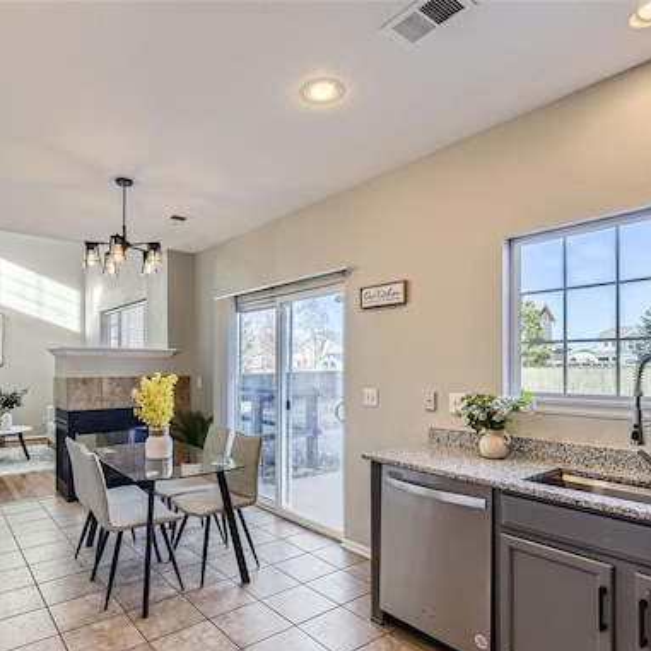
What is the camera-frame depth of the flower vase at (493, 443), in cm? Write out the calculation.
Edge pixels: (477, 444), (509, 444)
True span parallel to the image plane ≈ 16.2 cm
Apparent span = 509 - 477 = 32 px
Focal length ≈ 480 px
Depth = focal length × true span / apparent span = 480 × 16.2 / 32 = 243.0 cm
